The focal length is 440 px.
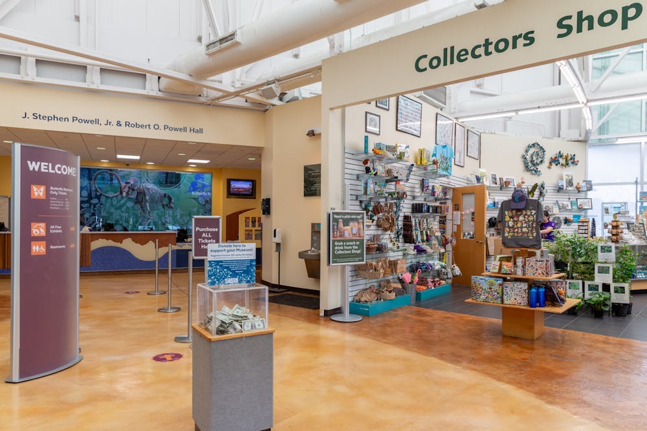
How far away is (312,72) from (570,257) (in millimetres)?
5225

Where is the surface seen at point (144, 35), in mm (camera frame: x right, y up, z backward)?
(-3299, 3317, -8195)

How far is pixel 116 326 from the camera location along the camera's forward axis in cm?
586

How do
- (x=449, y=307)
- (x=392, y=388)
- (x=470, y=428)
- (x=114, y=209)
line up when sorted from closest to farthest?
(x=470, y=428) < (x=392, y=388) < (x=449, y=307) < (x=114, y=209)

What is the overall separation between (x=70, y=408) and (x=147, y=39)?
693 centimetres

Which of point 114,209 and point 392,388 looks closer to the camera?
point 392,388

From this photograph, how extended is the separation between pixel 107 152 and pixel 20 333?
7722 mm

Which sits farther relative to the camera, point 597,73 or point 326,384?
point 597,73

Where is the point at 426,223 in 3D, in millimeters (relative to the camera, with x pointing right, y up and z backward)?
(1970, -161, -8484)

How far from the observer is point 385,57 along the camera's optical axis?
19.1 ft

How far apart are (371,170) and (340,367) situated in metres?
3.44

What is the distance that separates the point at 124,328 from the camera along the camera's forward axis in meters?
5.77

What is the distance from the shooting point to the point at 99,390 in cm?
367

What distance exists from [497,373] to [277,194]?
567cm

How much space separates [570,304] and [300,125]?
5.41m

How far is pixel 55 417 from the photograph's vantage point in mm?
3162

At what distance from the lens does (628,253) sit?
6988mm

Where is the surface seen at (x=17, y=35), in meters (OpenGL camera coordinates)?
(-4.06, 2.38, -5.89)

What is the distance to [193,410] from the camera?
117 inches

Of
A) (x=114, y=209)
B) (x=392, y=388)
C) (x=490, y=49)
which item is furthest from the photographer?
(x=114, y=209)

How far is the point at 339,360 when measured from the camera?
4516mm

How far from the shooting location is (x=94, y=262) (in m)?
10.8
